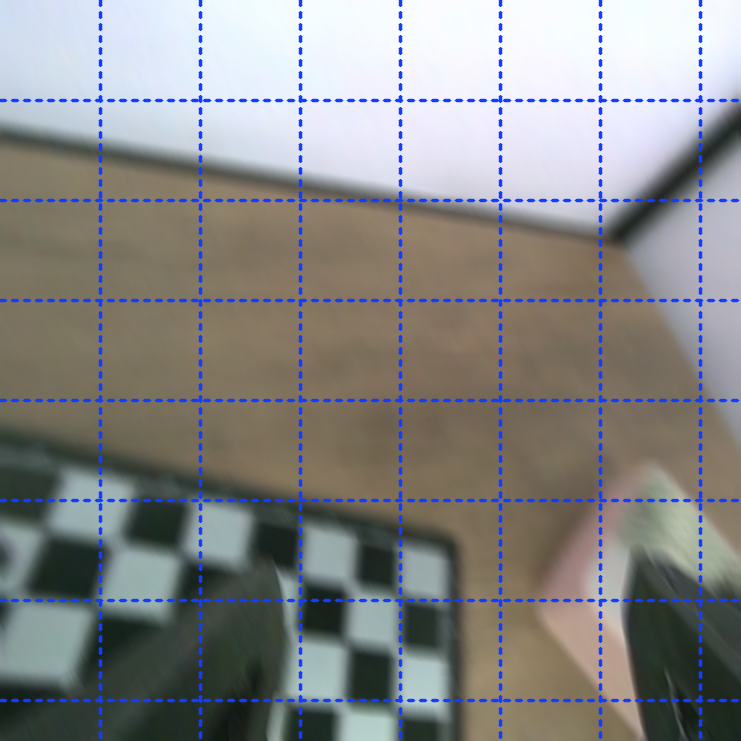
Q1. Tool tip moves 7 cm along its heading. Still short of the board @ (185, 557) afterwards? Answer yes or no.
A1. yes

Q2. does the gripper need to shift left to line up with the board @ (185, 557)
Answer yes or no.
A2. yes

